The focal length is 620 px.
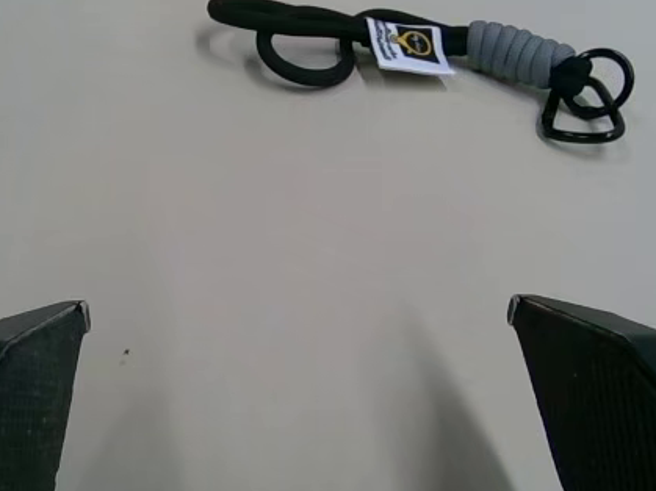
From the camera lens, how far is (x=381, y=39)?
211mm

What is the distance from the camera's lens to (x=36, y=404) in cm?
7.6

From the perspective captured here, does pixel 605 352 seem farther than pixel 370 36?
No

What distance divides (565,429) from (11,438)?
0.235ft

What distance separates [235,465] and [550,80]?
171 millimetres

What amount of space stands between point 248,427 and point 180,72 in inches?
5.07

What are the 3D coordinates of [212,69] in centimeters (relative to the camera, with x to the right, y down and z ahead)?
(-3.8, -5.8, 20.4)

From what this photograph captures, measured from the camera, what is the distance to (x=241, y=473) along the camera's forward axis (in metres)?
0.11

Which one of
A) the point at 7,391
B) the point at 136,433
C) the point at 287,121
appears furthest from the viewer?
the point at 287,121

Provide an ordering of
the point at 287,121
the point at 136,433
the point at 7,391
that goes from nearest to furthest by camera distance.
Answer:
the point at 7,391 < the point at 136,433 < the point at 287,121

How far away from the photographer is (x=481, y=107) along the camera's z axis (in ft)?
0.71

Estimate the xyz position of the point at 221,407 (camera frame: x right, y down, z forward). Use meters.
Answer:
(-0.021, 0.031, 0.117)

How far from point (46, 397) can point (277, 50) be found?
0.17 meters

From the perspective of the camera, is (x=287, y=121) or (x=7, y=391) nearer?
(x=7, y=391)

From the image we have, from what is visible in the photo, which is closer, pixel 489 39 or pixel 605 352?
pixel 605 352

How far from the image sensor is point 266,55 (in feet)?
0.66

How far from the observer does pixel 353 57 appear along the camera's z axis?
0.22m

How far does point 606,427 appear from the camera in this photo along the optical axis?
7.7 cm

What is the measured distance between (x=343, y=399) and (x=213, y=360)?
2.7 cm

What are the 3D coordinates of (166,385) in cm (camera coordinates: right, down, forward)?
(-3.1, 2.7, 11.7)

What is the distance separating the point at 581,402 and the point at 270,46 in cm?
15.7

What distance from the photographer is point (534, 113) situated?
8.54 inches

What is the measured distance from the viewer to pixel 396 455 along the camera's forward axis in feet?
0.38
